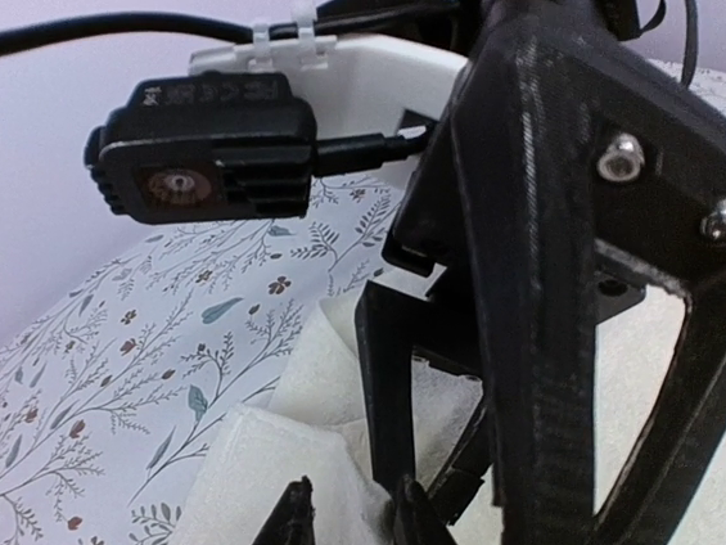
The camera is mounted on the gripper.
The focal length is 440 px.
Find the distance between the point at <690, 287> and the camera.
Approximately 6.1 centimetres.
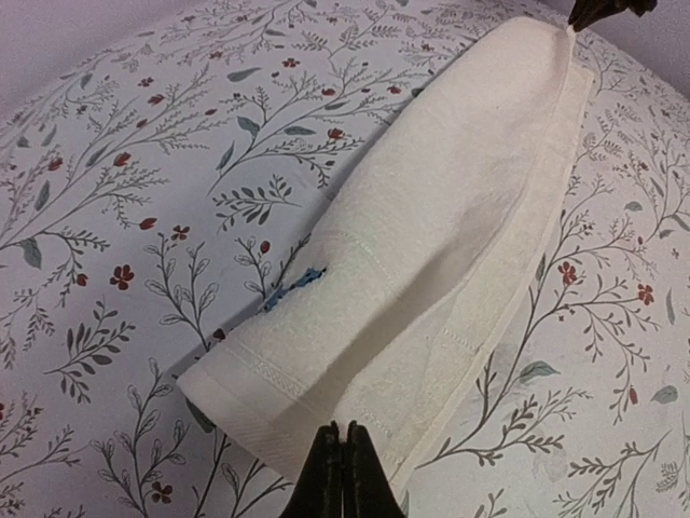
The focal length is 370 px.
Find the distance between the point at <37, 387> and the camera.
Approximately 15.5 centimetres.
